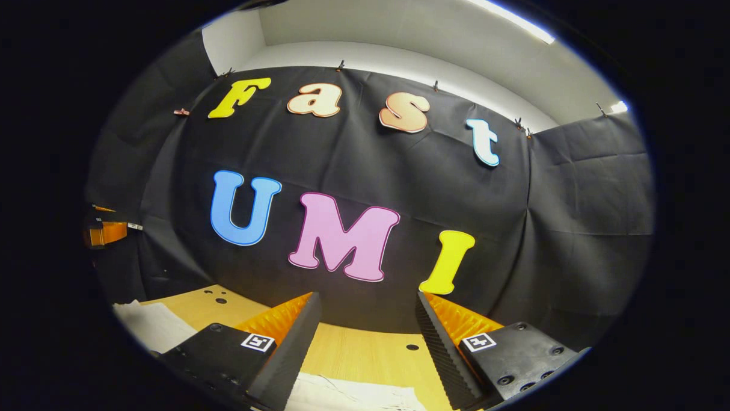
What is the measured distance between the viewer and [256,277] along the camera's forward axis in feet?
2.145

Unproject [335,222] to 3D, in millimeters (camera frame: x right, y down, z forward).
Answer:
(-103, 67, 668)

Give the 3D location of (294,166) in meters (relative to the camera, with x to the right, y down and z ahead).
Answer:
(-0.271, -0.169, 0.691)

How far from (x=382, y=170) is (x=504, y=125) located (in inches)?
33.16

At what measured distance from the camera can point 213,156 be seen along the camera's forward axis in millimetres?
661

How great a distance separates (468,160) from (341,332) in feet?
3.214

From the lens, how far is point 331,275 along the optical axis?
0.664 metres

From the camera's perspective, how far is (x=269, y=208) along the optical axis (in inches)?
26.50

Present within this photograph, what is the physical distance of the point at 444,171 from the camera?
0.694 metres

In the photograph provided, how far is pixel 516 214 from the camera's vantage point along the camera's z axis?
0.727 metres

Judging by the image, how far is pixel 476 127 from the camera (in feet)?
2.486

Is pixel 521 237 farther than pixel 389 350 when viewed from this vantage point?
Yes

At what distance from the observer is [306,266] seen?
656 mm

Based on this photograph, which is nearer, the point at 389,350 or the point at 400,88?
the point at 389,350

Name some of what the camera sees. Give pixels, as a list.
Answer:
- trousers (349, 399)

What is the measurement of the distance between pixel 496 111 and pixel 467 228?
0.889 meters

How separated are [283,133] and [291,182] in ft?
0.811
